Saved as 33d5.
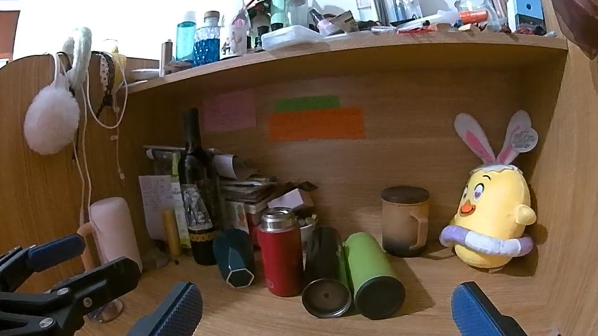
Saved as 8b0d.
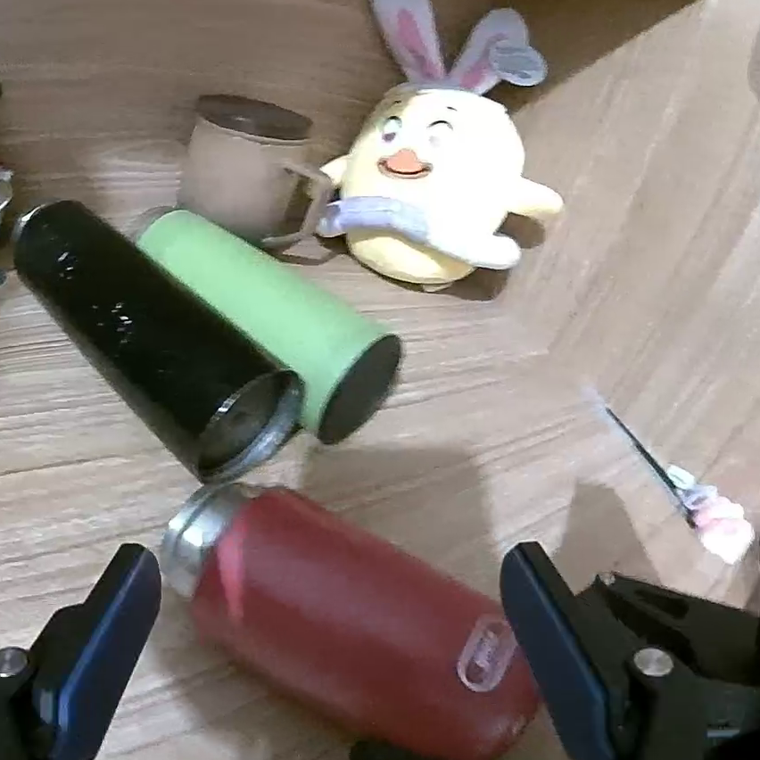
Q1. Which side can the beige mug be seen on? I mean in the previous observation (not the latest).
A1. right

